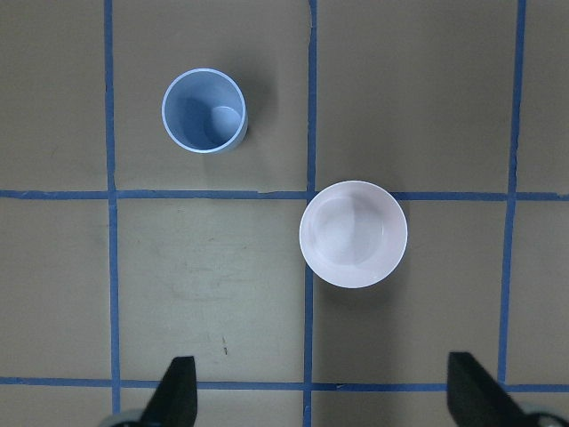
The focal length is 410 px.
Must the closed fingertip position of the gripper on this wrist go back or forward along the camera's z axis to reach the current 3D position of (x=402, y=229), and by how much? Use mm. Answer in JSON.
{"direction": "forward", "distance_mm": 300}

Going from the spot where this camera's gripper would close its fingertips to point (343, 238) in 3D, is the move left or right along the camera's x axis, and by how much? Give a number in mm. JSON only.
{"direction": "right", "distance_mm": 56}

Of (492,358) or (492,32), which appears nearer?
(492,32)

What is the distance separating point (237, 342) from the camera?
1.684 ft

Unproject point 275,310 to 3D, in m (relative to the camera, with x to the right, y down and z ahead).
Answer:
(-0.014, 0.118, 0.510)

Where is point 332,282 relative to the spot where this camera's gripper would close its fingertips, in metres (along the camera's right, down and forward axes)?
(0.039, 0.018, 0.301)

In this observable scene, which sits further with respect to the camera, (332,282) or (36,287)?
(36,287)

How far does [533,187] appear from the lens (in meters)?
0.49

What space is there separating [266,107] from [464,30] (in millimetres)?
248

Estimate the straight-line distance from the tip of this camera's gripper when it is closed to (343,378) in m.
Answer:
0.39

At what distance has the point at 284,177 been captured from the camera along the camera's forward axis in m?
0.50

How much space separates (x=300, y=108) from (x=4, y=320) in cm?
45.1

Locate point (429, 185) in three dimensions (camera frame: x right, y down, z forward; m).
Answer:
(0.172, -0.036, 0.495)

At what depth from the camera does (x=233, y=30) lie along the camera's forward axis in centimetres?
48.4

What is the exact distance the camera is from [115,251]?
1.660ft

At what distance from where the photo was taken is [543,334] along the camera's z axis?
1.665ft

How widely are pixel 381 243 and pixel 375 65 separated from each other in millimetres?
210

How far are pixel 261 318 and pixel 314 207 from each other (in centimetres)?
15.4

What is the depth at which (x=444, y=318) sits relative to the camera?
50.8 centimetres

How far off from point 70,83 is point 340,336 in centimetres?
44.7

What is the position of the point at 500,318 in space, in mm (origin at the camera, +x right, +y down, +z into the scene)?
(263, 127, 507)

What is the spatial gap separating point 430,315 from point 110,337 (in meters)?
0.40

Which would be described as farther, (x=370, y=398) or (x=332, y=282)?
(x=370, y=398)

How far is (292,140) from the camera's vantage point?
0.49m

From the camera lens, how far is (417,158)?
0.49m
